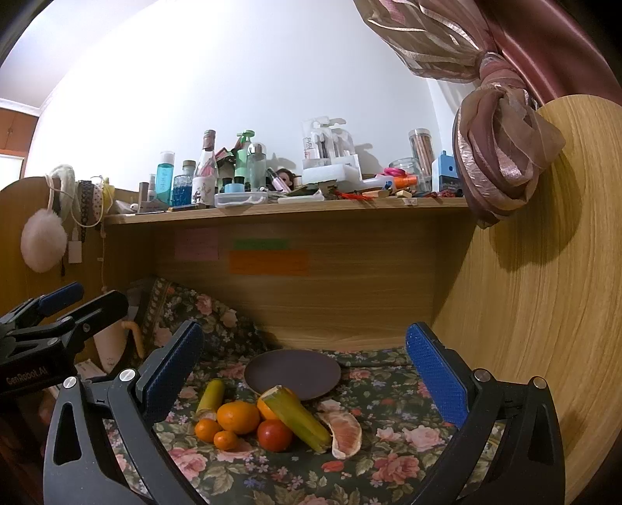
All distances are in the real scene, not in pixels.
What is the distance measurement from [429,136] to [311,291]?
46.0cm

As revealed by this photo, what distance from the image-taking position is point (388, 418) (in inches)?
11.84

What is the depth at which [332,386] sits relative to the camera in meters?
0.390

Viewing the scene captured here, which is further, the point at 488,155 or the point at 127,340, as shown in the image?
the point at 127,340

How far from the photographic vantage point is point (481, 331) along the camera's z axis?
29.6cm

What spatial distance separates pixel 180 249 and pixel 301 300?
36.7 cm

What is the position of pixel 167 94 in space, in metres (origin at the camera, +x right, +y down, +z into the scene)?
(-0.487, -0.575, 0.599)

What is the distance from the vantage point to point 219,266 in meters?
0.602

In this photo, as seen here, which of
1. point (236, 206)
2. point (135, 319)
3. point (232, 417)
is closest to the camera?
point (232, 417)

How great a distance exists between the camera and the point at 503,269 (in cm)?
25.0

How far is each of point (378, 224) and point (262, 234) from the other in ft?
0.909

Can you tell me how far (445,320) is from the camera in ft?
1.451

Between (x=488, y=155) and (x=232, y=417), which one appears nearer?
(x=488, y=155)

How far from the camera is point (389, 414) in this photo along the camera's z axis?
1.025 feet

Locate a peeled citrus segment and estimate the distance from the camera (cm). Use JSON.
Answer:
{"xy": [344, 431], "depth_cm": 25.0}

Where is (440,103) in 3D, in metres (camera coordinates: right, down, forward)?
(0.354, -0.401, 0.458)

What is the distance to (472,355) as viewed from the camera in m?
0.312

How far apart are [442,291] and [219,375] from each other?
0.516 meters
